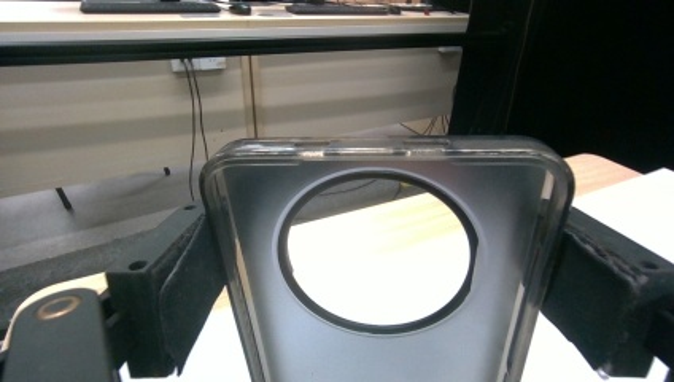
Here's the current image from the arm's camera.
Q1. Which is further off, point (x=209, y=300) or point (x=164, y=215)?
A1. point (x=164, y=215)

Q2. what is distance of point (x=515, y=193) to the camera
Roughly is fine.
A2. 72 millimetres

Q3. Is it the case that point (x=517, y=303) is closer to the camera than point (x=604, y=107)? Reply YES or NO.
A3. YES

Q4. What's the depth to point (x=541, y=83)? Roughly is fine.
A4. 1303 millimetres

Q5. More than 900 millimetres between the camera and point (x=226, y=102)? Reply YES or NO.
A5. YES

